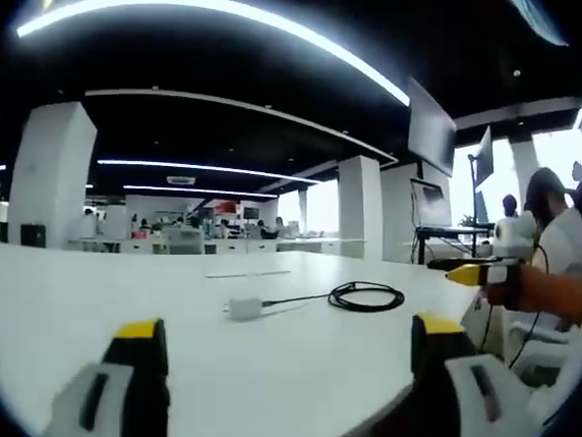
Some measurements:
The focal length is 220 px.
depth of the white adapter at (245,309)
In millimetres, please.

Its depth is about 310 millimetres.

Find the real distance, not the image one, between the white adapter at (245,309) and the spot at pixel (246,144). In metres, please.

About 4.331 metres, straight-line.

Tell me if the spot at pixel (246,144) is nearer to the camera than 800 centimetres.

yes

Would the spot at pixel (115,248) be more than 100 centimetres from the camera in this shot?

yes

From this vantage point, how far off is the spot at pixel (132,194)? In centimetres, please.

It's about 541.7 centimetres away.

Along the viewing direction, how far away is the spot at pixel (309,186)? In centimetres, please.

Roughly 635.0 centimetres.

